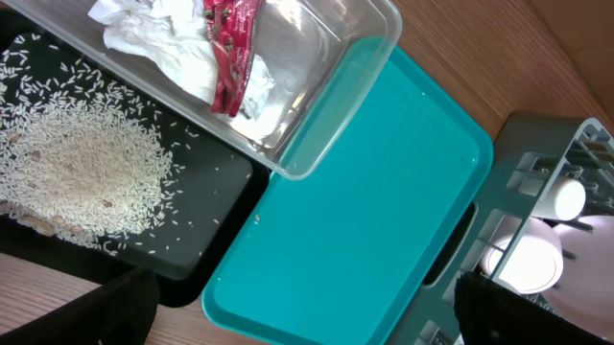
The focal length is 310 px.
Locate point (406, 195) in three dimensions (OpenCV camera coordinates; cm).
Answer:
(14.3, 3.1, 45.7)

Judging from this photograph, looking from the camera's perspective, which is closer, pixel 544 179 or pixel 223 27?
pixel 223 27

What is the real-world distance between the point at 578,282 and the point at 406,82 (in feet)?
1.412

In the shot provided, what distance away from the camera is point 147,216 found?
0.341m

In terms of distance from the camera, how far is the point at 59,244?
317mm

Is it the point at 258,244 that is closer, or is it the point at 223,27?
the point at 223,27

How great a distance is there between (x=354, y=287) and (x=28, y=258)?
0.386m

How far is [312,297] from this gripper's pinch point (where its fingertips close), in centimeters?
37.1

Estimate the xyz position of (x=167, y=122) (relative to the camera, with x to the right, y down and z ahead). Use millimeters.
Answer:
(-149, -54, 328)

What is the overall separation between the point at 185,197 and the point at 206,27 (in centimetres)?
18.1

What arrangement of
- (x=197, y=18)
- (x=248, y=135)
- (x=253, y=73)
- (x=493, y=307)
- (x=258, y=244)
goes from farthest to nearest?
(x=258, y=244) > (x=248, y=135) > (x=253, y=73) > (x=197, y=18) > (x=493, y=307)

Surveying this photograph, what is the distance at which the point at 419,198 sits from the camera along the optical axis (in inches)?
18.38

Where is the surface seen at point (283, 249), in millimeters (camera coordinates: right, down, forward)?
(-33, 99, 407)

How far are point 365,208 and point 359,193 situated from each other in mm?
26

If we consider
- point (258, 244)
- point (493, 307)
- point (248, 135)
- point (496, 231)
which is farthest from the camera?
point (496, 231)

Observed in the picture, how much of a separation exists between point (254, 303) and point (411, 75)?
365mm

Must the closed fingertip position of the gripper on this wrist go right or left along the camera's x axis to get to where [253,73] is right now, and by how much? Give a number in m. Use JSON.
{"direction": "left", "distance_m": 0.055}

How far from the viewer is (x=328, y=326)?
18.05 inches

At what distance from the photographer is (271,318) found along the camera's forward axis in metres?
0.421

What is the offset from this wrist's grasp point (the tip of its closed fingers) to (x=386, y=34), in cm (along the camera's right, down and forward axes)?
(7.3, -16.3, 19.4)

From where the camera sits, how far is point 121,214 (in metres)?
0.330

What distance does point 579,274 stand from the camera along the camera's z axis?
1.632 feet

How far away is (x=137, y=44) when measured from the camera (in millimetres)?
268

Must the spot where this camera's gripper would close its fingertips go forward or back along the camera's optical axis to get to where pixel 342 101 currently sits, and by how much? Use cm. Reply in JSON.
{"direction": "forward", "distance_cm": 21.8}

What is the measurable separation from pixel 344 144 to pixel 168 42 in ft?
0.751

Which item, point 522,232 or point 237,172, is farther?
point 522,232

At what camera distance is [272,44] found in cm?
34.6
